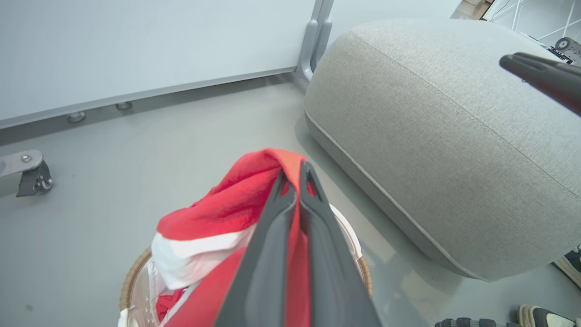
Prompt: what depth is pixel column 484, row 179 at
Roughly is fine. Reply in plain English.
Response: The camera is separated from pixel column 484, row 179 by 33 centimetres.

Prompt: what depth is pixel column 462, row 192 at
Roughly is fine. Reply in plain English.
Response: The camera is separated from pixel column 462, row 192 by 35 centimetres.

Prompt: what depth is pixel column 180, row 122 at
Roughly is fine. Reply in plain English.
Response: The camera is separated from pixel column 180, row 122 by 60 centimetres.

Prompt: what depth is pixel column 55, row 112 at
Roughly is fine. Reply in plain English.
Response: The camera is separated from pixel column 55, row 112 by 45 centimetres.

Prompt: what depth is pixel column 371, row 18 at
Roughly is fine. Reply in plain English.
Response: The camera is separated from pixel column 371, row 18 by 83 centimetres.

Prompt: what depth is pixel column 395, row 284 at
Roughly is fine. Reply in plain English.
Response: The camera is separated from pixel column 395, row 284 by 46 centimetres.

